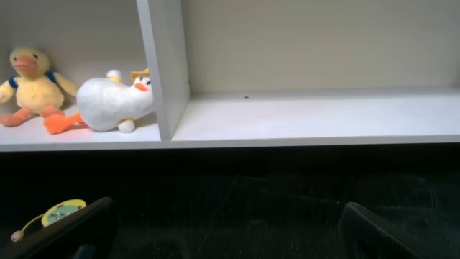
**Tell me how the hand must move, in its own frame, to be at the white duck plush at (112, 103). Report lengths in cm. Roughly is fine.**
17 cm left, 5 cm down, 23 cm forward

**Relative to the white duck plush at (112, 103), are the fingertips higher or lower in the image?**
lower

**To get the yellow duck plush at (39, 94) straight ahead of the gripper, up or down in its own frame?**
down

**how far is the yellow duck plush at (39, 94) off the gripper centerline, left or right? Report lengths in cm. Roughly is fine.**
32 cm left

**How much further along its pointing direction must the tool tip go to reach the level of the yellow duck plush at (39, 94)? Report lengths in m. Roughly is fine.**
approx. 0.29 m

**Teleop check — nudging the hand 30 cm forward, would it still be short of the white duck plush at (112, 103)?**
nope

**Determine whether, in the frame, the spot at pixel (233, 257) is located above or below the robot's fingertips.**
below

